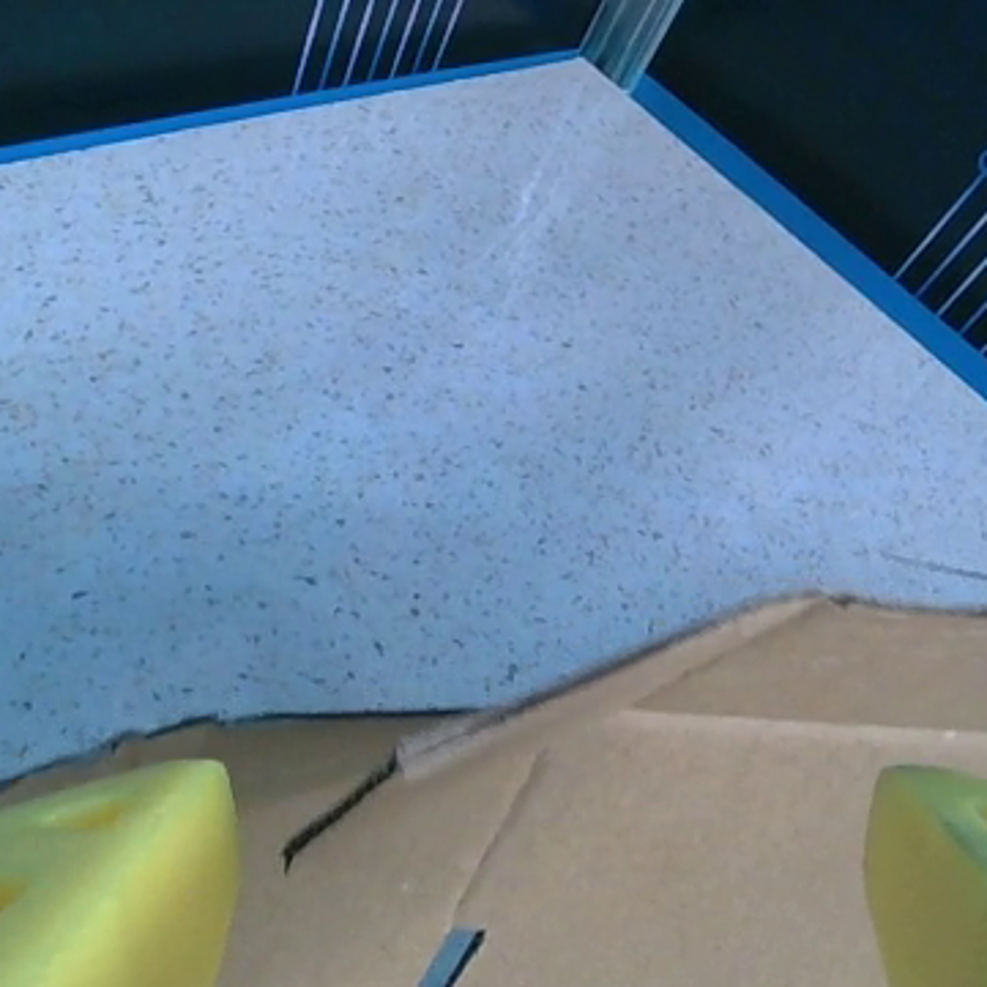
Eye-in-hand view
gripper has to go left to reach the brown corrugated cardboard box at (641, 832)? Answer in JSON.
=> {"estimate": false}
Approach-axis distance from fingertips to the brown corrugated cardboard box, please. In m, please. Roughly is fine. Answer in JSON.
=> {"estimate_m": 0.05}
